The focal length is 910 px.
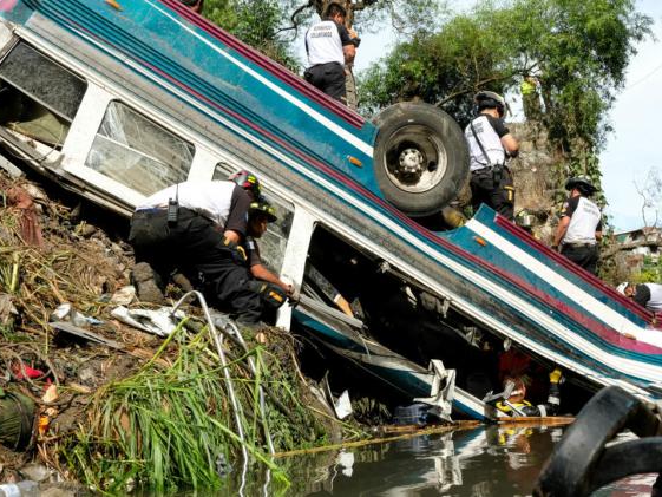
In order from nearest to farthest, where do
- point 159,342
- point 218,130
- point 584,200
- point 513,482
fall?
point 513,482, point 159,342, point 218,130, point 584,200

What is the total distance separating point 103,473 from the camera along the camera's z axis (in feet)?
13.7

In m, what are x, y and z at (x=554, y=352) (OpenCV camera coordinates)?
(1.73, 0.81, 7.03)

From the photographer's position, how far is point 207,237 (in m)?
5.92

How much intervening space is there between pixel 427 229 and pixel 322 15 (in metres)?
2.74

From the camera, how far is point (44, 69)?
6215 mm

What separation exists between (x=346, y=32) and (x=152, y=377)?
4.42 m

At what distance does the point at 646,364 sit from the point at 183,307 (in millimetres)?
3798

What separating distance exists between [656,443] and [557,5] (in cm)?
1669

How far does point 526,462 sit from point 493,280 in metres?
2.26

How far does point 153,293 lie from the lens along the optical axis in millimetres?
5920

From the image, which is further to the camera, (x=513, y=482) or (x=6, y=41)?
(x=6, y=41)

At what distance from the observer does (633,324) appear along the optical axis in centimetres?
739

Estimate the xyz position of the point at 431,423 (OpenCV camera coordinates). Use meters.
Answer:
(0.76, 1.32, 6.87)

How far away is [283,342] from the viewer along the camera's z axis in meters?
5.90

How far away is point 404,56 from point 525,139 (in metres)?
2.92

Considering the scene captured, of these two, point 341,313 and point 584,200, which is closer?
point 341,313

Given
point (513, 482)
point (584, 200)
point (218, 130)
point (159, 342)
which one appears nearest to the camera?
point (513, 482)

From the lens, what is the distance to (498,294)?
6.83 m

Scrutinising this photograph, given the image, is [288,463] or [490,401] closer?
[288,463]

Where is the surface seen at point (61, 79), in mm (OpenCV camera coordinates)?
(-1825, -1145, 6216)

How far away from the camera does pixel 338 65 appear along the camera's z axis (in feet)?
25.7

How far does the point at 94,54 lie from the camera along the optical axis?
6.24 meters
